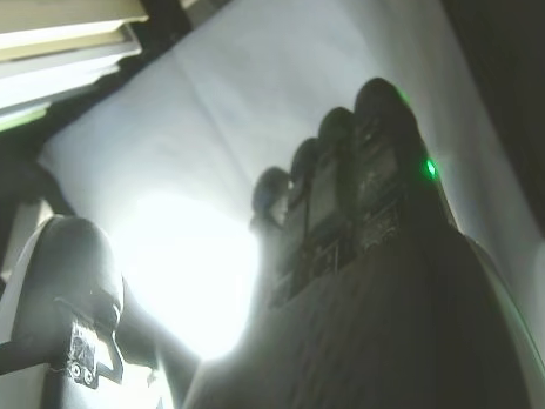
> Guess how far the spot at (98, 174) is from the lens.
Around 52.9 cm.
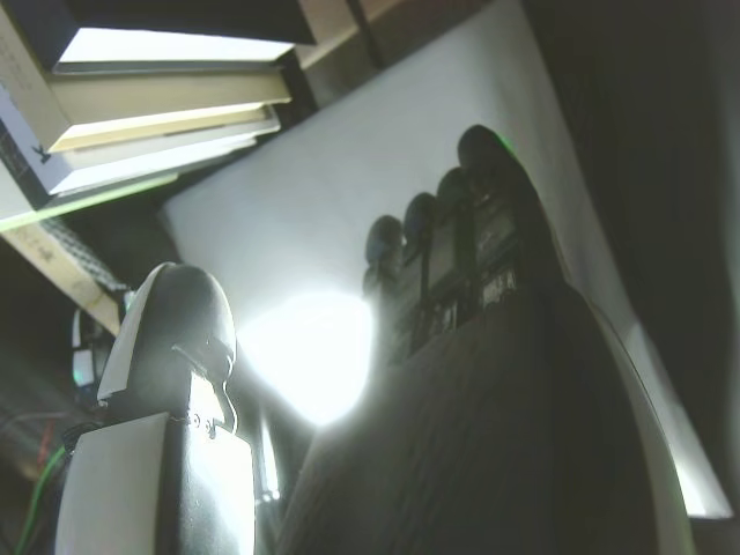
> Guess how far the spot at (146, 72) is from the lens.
Around 18.1 cm.
